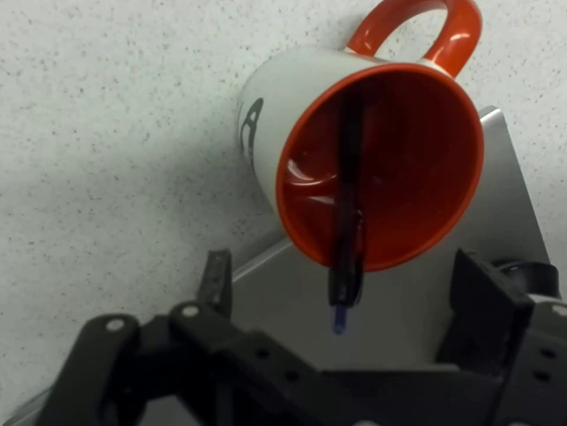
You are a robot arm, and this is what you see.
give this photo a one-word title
reaching
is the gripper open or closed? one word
open
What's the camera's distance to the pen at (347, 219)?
18.5 cm.
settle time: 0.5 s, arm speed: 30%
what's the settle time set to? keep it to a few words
0.5 s
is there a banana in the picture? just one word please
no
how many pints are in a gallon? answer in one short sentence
there are 8 pints in a gallon.
